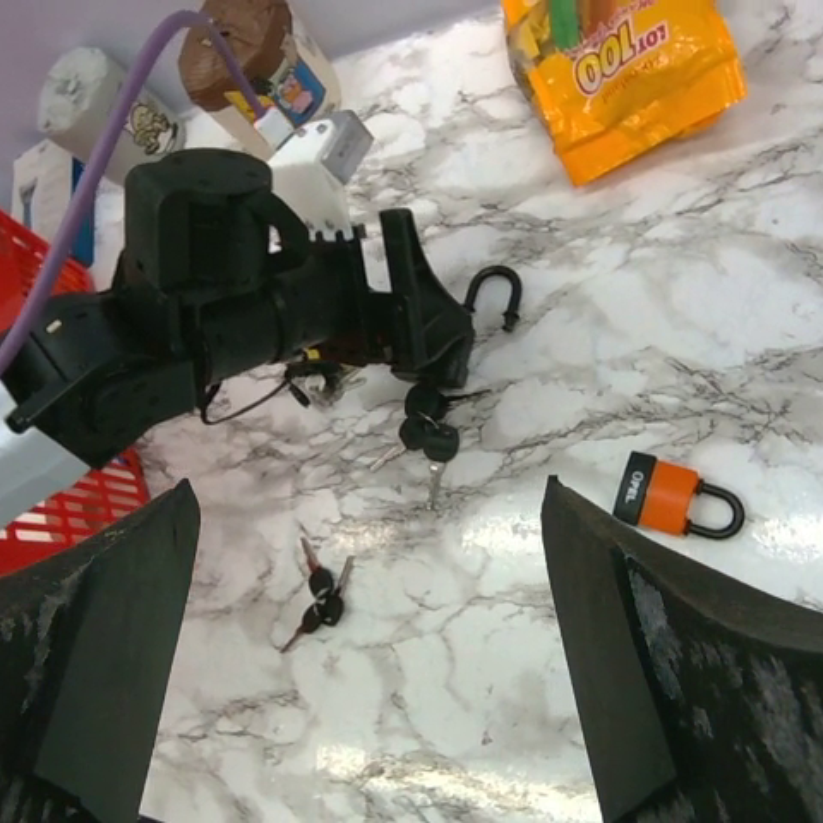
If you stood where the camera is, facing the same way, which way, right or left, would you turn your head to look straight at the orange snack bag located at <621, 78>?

Right

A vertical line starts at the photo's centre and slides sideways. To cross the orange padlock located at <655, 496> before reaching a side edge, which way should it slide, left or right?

Right

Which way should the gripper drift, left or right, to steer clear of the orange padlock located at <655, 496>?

Left

